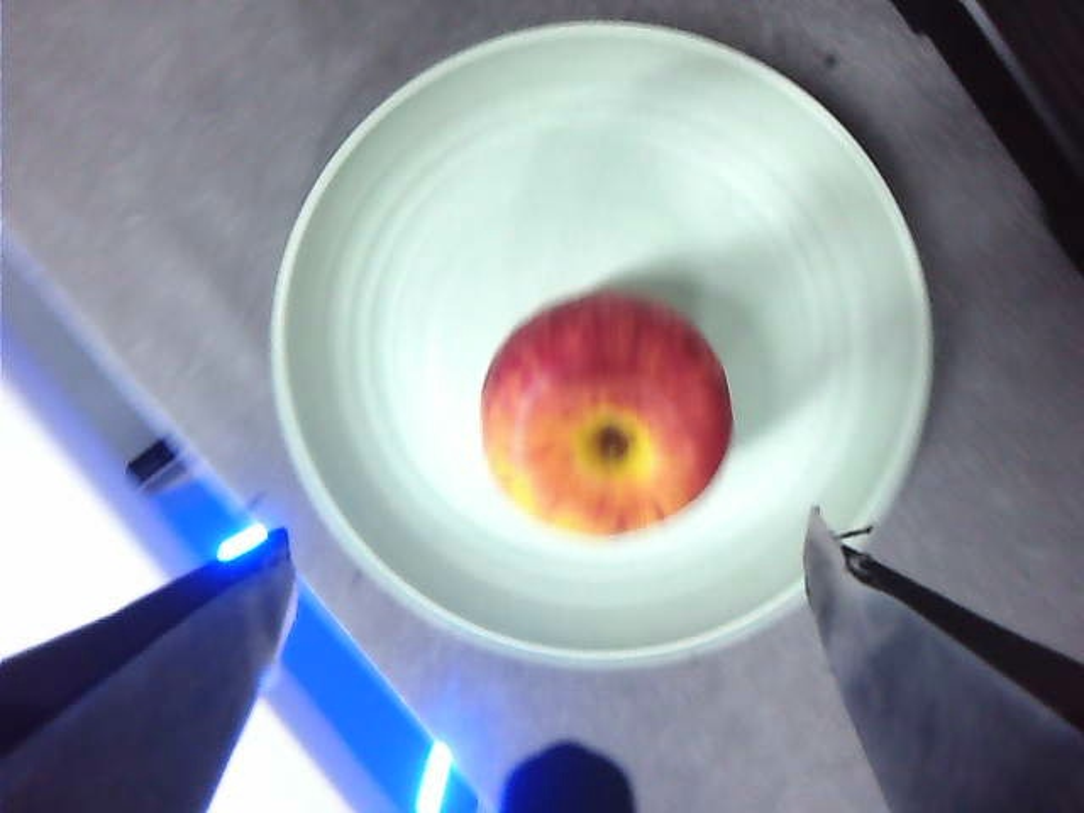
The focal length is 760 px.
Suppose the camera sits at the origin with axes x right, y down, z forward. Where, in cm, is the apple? [1.4, 0.5, 20.0]
